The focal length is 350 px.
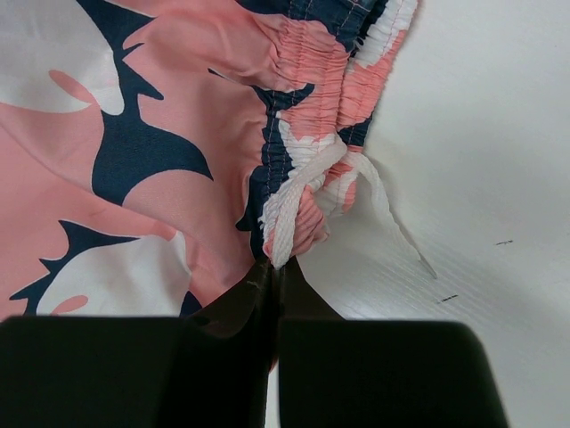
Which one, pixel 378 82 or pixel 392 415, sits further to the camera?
pixel 378 82

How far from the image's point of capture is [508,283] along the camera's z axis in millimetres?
165

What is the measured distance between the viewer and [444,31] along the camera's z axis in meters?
0.147

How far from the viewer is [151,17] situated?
5.54 inches

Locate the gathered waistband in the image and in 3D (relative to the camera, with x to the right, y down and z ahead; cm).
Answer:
(307, 62), at (0.6, -6.0, 14.2)

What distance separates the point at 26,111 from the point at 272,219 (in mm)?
108

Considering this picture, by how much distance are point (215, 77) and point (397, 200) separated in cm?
9.7

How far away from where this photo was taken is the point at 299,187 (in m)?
0.134

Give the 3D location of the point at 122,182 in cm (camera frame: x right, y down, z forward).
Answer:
(-6.4, -1.1, 13.1)

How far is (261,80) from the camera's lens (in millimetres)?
147

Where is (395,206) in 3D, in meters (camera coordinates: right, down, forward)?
(0.048, -0.002, 0.165)

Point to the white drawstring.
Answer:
(298, 183)

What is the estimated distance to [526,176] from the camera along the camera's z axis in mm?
154

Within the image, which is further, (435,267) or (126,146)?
(435,267)

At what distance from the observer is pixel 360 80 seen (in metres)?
0.147

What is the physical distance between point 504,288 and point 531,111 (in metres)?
0.082

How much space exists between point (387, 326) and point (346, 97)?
5.11 inches

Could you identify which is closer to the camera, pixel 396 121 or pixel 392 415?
pixel 392 415

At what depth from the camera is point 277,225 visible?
0.131 metres
